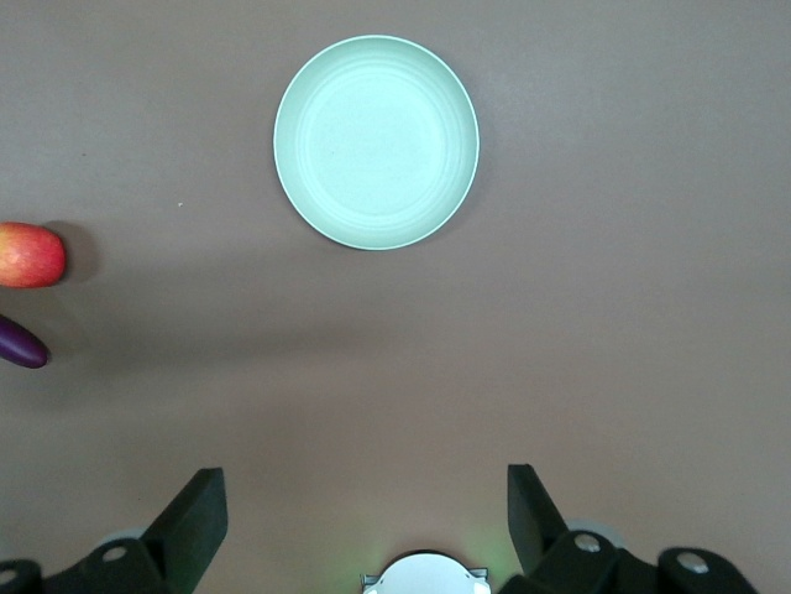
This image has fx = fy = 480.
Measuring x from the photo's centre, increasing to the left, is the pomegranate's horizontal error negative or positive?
Positive.

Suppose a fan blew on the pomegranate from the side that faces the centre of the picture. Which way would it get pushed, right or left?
Left.

